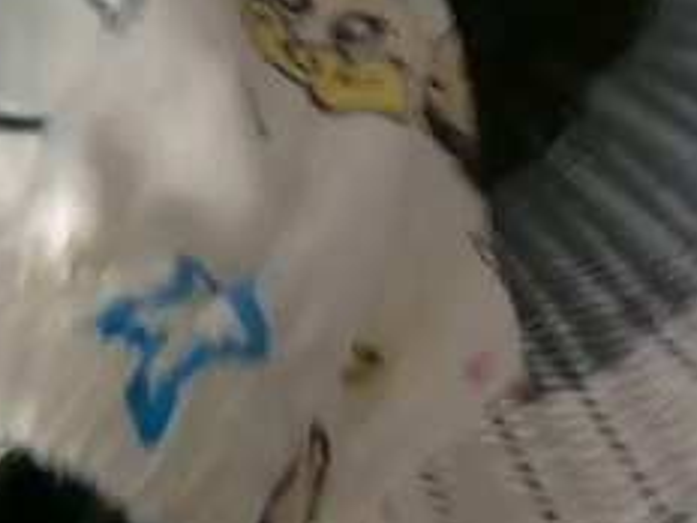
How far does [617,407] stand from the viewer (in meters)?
0.34

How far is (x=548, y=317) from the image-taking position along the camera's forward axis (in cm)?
39.8

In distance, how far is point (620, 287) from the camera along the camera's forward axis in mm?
385

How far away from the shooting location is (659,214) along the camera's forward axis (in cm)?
39.2
